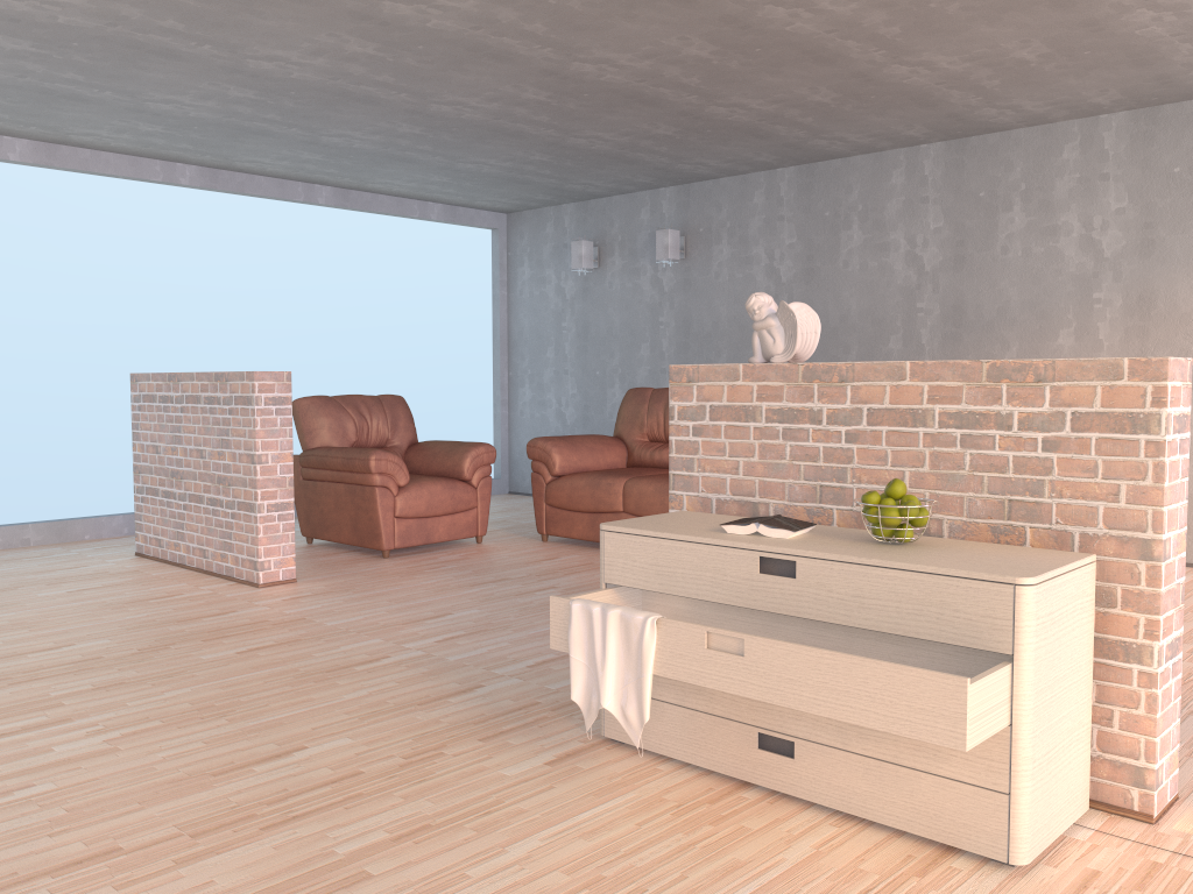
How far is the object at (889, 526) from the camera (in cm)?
250.0
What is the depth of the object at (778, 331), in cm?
306.9
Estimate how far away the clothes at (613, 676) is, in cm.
255.7
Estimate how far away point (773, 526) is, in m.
2.660
